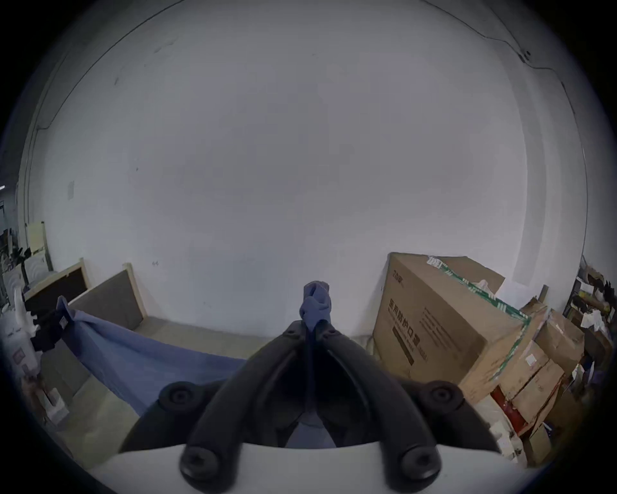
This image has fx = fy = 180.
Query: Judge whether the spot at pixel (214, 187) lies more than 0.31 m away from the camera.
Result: yep
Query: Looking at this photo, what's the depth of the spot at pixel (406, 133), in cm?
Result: 64.3 cm
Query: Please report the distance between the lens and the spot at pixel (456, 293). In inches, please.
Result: 17.7 in
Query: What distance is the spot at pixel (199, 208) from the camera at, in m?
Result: 0.737 m
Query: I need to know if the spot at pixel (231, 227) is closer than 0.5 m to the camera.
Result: nope
